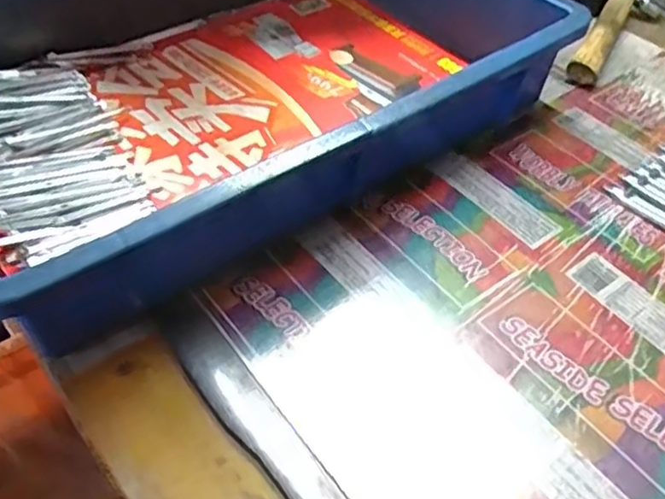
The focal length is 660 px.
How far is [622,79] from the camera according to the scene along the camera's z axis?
53.6 centimetres

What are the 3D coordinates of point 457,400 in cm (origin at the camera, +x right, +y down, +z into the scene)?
(6.4, 7.7, 34.1)

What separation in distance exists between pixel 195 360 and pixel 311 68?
0.271m

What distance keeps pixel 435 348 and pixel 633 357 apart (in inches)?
4.24

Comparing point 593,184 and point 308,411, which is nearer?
point 308,411

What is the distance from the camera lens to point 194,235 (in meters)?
0.331

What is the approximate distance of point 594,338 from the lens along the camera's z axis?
0.372 meters

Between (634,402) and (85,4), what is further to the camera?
(85,4)

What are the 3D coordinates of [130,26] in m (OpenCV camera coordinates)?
(-0.166, -0.183, 0.532)

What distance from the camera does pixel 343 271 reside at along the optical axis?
15.51 inches

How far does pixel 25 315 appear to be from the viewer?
291mm

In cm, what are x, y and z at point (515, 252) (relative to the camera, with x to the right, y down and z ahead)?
(11.2, 0.2, 40.9)

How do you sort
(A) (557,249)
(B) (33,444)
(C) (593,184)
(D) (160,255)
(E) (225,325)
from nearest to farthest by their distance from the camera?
(D) (160,255), (E) (225,325), (A) (557,249), (C) (593,184), (B) (33,444)

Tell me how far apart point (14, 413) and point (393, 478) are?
364mm

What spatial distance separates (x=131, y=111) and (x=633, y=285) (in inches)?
13.97

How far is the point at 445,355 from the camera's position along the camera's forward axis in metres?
0.357

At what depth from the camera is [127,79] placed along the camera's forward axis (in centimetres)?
51.0

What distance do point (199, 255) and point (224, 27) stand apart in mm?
287

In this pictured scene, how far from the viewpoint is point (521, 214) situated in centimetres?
43.1

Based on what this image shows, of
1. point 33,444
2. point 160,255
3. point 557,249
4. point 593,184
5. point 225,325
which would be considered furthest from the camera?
point 33,444

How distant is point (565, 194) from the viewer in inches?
17.59

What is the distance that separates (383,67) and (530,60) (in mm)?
147

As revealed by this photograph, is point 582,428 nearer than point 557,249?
Yes
